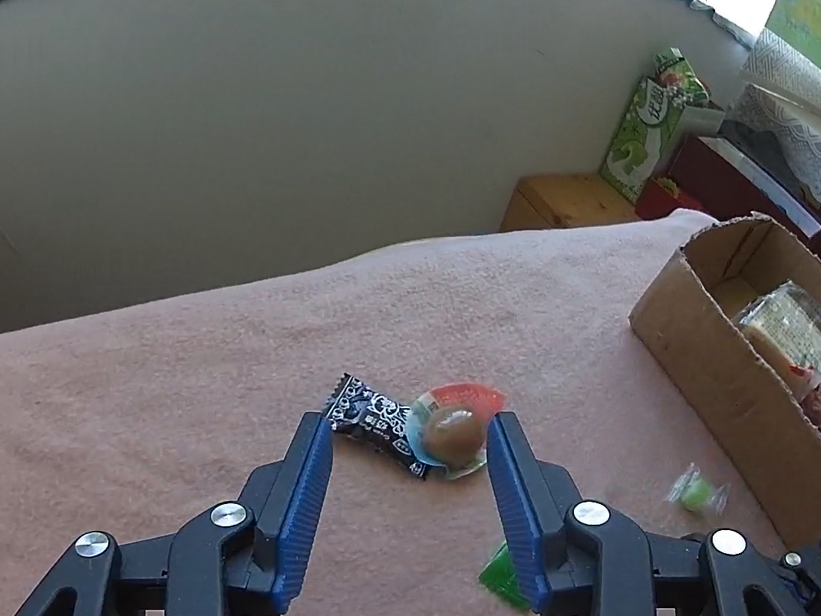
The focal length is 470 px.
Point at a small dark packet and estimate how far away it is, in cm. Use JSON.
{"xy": [365, 415], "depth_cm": 18.8}
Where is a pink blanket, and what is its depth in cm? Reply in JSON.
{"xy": [28, 466], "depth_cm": 14.4}
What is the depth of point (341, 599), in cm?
14.5
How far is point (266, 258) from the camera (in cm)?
71.5
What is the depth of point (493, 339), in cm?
23.7
